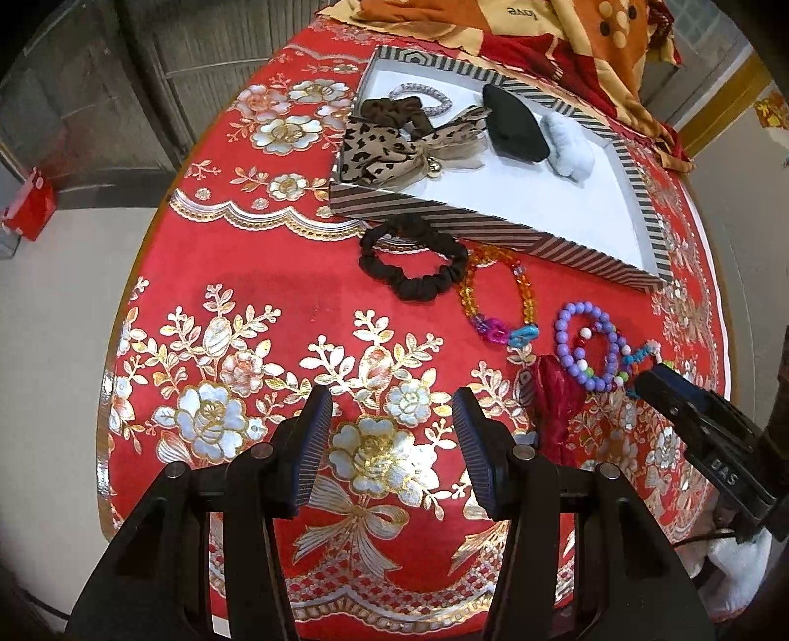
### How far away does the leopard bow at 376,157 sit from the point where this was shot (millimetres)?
It's 183 mm away.

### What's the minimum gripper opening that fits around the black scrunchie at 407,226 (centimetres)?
The black scrunchie at 407,226: about 6.3 cm.

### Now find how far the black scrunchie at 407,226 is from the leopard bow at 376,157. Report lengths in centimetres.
Somewhere around 5.4 cm.

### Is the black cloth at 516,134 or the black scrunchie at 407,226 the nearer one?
Looks like the black scrunchie.

